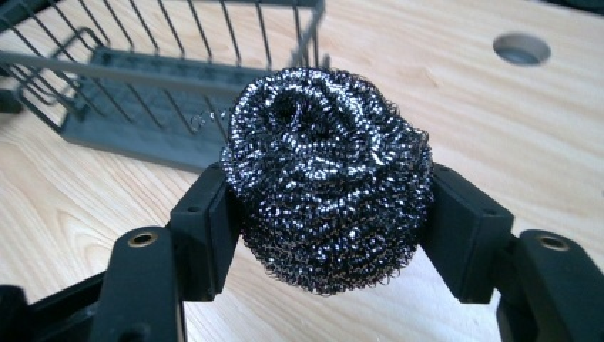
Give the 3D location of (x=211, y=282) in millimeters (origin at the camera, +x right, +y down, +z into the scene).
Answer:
(-21, 26, 72)

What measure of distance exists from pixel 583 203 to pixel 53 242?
0.385 meters

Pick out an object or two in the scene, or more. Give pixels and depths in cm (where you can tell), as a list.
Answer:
- round steel-wool scourer (328, 177): 7.0 cm
- basket (144, 93)

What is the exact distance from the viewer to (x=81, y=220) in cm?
24.2

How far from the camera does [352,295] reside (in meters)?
0.196

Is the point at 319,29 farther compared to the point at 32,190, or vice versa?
the point at 319,29

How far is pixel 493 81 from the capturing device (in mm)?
276

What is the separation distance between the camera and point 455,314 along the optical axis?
0.608 ft

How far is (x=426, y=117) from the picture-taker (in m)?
0.262

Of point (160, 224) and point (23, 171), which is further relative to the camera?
point (23, 171)

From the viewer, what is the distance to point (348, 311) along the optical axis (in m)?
0.191

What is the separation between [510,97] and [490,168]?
0.262 ft

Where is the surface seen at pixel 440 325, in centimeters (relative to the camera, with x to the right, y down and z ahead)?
(8.3, 9.2, 18.3)

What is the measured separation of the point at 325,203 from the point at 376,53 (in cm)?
28.2

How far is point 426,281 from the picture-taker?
195mm

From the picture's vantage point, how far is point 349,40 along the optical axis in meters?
0.328

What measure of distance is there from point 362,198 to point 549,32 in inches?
14.11

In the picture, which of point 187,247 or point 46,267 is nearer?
point 187,247
